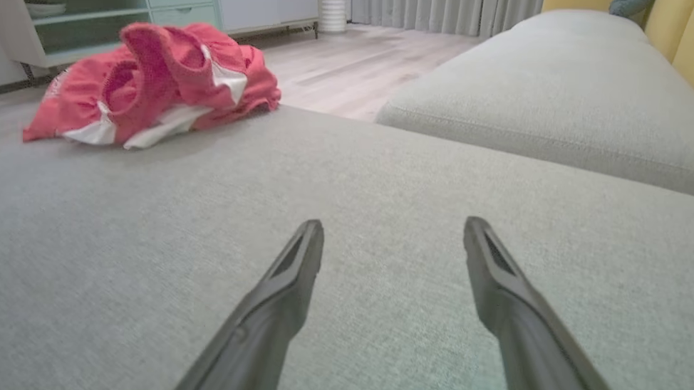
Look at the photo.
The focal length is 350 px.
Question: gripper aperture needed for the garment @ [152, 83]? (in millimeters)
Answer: ~98 mm

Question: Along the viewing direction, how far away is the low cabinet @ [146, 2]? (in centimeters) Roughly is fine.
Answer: ~181 cm

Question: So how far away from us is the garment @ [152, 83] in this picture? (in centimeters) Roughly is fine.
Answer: ~31 cm

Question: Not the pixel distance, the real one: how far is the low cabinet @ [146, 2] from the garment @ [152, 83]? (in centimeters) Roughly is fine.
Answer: ~207 cm

